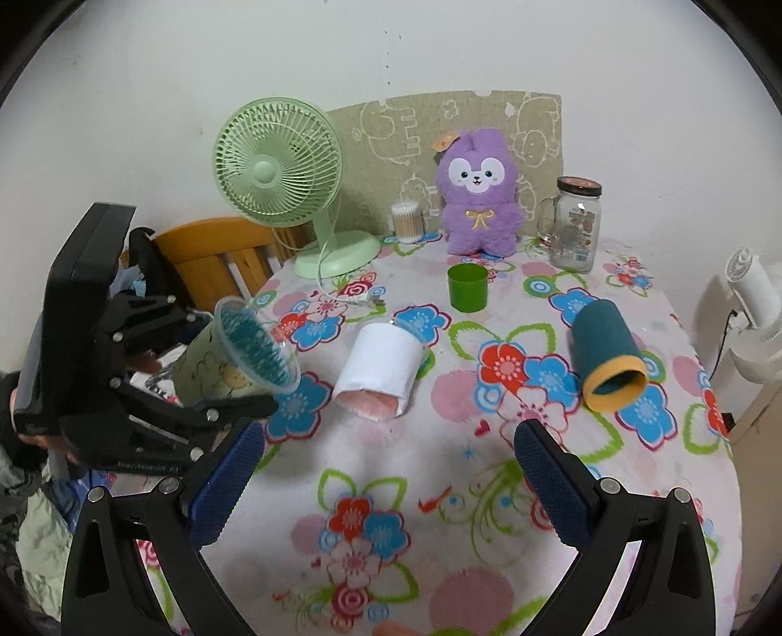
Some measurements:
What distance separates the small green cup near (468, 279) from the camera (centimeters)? Around 38.0 centimeters.
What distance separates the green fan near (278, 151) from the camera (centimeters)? Around 33.8 centimeters.
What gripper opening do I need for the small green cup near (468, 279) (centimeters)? Around 4.8 centimeters.
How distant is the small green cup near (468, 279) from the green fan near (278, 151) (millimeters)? Around 316 millimeters.
